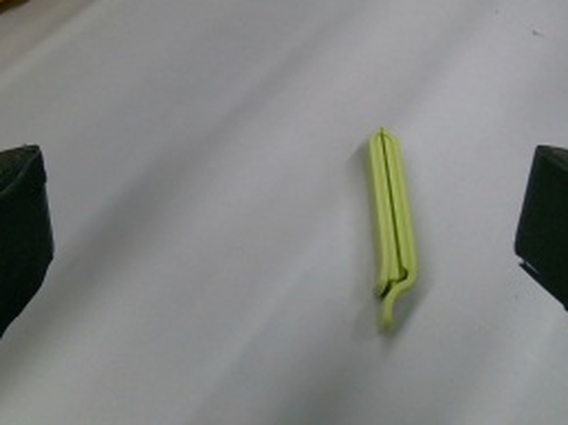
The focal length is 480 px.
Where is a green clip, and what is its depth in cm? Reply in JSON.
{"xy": [392, 221], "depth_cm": 15.5}
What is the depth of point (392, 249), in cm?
15.0
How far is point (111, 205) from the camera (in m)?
0.176
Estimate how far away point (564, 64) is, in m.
0.191
